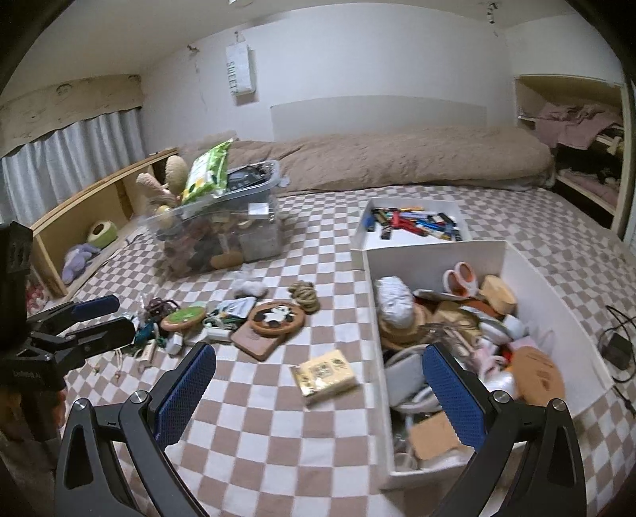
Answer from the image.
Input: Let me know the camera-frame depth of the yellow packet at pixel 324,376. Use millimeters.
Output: 290 mm
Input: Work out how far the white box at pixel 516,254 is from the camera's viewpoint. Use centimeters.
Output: 30.2 cm
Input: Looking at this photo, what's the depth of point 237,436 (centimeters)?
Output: 24.9 cm
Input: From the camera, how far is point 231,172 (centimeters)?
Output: 56.7 cm
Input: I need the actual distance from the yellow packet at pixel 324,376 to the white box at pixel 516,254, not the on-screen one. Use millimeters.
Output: 350 mm
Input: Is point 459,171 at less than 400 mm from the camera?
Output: no
